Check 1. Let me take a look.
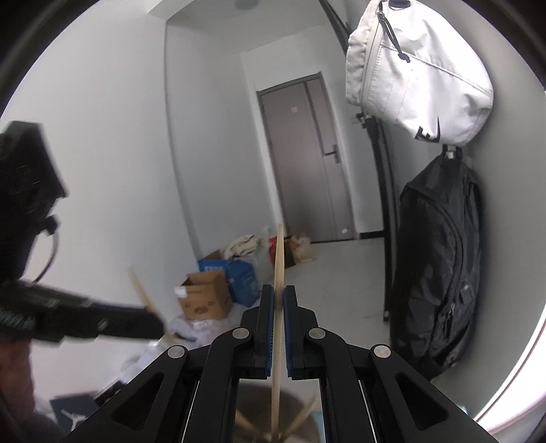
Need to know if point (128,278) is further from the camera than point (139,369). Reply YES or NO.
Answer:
YES
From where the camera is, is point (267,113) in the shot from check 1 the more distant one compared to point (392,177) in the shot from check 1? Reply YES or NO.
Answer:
YES
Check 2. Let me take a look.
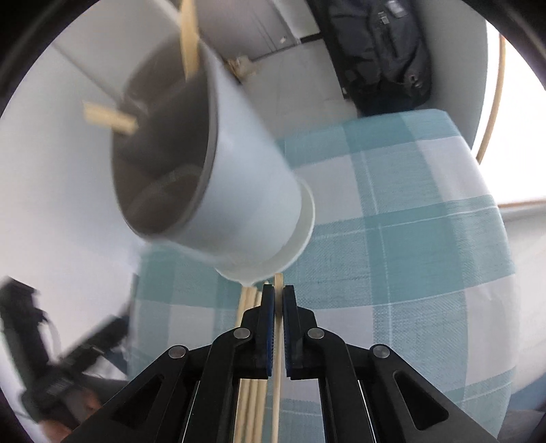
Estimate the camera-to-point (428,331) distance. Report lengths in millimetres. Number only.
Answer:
109
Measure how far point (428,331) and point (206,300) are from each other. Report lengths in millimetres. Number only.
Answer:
202
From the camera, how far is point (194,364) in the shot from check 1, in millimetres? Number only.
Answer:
64
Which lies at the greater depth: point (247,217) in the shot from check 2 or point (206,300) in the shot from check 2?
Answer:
point (206,300) in the shot from check 2
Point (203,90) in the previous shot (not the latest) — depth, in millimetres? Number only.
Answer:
1441
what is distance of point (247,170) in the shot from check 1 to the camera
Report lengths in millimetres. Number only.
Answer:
2060
